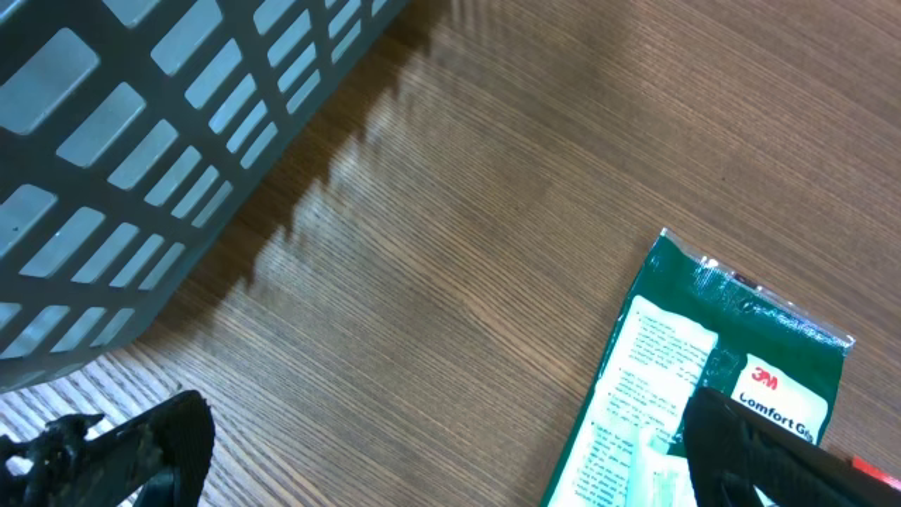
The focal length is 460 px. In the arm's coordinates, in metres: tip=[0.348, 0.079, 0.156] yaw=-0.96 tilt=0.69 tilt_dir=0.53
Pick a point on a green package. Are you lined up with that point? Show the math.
Green package: pixel (708, 331)
Where the gripper would land if it went straight down: (428, 380)
Error right in the picture ≈ 0.161 m
Error up in the picture ≈ 0.030 m
Picture right, in the arm's axes = (cos(yaw), sin(yaw)) = (cos(-0.96), sin(-0.96)) = (0.574, -0.819)
Picture up, in the arm's axes = (-sin(yaw), cos(yaw)) = (0.819, 0.574)
Move = error right × picture right + error up × picture up = 0.161 × (0.574, -0.819) + 0.030 × (0.819, 0.574) = (0.117, -0.115) m
Goal = tip + move = (0.348, 0.079) + (0.117, -0.115) = (0.465, -0.036) m
Length of the move = √(0.117² + (-0.115)²) = 0.164 m
Lined up (within 0.02 m)? 0.164 ≥ 0.02, so no
